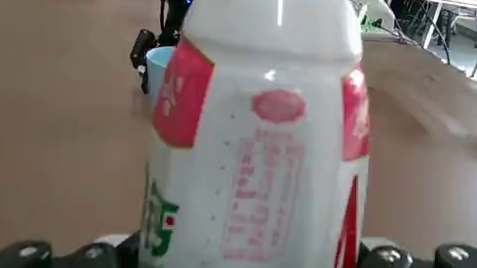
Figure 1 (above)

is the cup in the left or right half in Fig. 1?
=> Left
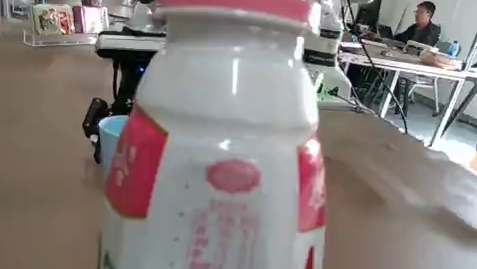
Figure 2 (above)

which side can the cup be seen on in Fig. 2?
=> Left
